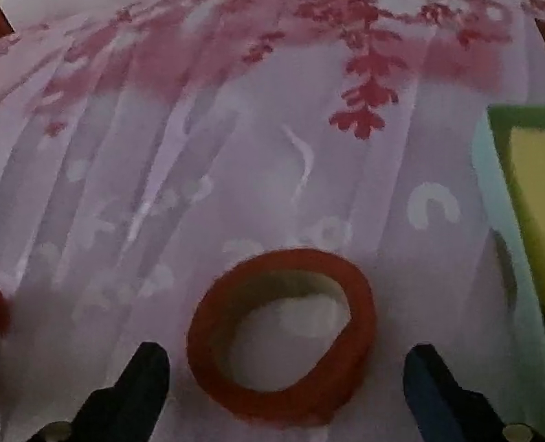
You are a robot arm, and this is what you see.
How far from the camera would you say the surface at (86,388) is? Round it.
Answer: 13cm
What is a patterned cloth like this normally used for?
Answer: It is normally used to cover a surface such as a table or bed.
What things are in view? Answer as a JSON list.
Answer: ["red ring", "floral cloth", "pale green-edged object", "dark gripper fingers"]
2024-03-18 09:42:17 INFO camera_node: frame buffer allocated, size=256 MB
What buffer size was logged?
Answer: 256 MB
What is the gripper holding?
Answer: Nothing
